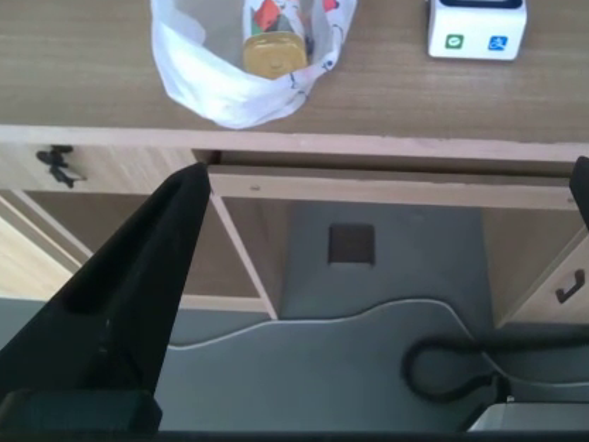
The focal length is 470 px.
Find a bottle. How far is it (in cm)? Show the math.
Position in the image: (274, 26)
Edges: (243, 15), (300, 15)
Apparent size = 300 − 243 = 57 px
Real size ≈ 5.6 cm
Depth = focal length × real size ÷ apparent size = 470 × 5.6 ÷ 57 = 46.2 cm
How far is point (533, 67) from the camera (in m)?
0.506
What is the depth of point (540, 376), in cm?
102.1
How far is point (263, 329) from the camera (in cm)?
107.8
